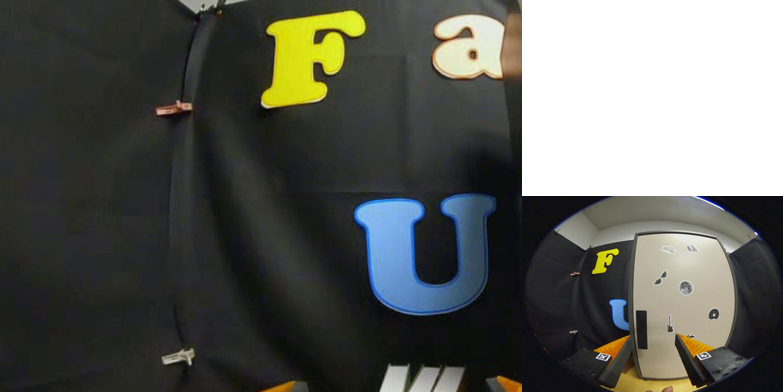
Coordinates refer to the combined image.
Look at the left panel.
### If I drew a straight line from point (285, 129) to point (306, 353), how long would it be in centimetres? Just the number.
64.8

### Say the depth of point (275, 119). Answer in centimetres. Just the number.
94.6

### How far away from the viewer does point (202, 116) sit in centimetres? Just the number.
99.0

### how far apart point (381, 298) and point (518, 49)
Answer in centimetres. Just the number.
67.9

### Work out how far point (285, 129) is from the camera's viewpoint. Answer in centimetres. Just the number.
93.4

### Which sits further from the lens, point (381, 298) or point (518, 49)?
point (381, 298)

